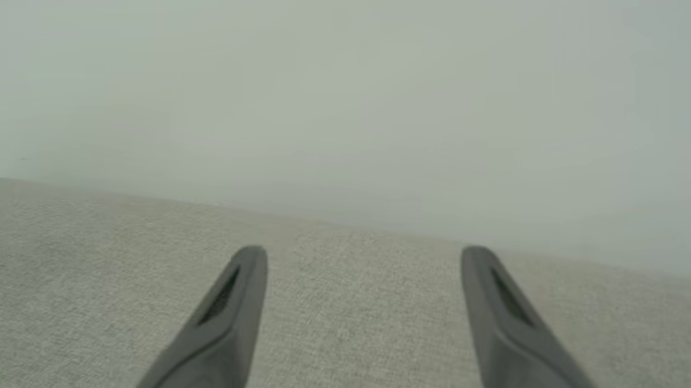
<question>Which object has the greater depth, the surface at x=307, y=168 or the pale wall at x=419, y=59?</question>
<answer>The surface at x=307, y=168</answer>
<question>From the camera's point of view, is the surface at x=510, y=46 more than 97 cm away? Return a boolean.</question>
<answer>False</answer>
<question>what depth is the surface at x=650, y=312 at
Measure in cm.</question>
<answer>26.1 cm</answer>
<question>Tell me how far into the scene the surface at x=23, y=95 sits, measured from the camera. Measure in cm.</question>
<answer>66.4 cm</answer>
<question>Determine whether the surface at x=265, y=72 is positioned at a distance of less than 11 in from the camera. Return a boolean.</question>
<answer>False</answer>
